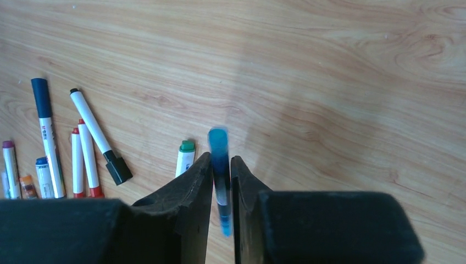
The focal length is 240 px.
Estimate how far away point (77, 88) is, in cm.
23.0
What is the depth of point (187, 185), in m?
0.092
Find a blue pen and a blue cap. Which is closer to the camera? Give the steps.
Blue pen: pixel (217, 136), depth ≈ 11.2 cm
Blue cap: pixel (39, 82), depth ≈ 24.4 cm
Depths: 11.2 < 24.4
Closer to the camera: blue pen
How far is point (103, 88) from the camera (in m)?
0.222
